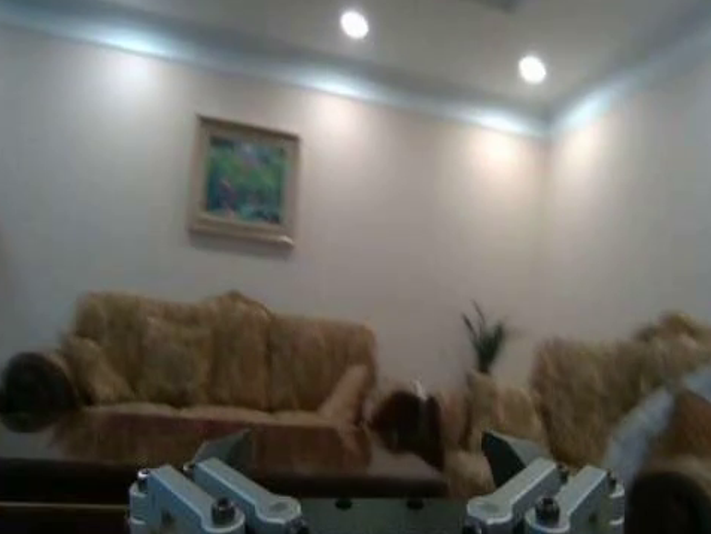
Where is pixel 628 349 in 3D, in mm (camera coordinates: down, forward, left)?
(293, 2293, -1287)

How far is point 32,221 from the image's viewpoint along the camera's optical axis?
10.688ft

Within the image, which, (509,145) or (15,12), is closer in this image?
(15,12)

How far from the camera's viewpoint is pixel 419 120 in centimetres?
406.3

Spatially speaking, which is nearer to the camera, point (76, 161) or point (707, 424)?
point (707, 424)

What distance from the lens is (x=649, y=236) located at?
10.275 ft

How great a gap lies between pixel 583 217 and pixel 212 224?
282.7 cm

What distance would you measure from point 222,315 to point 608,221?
109.51 inches

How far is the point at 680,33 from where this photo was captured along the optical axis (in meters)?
3.09

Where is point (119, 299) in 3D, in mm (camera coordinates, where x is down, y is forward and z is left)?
(157, 3123, 1553)

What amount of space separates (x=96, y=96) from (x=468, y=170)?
2.93 meters

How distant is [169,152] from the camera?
353.2 cm

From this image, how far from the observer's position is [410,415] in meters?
2.89

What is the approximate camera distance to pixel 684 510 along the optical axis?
1.26m

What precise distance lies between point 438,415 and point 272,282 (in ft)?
5.19

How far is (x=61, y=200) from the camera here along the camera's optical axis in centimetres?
331.9

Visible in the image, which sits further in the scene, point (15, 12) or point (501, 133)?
point (501, 133)
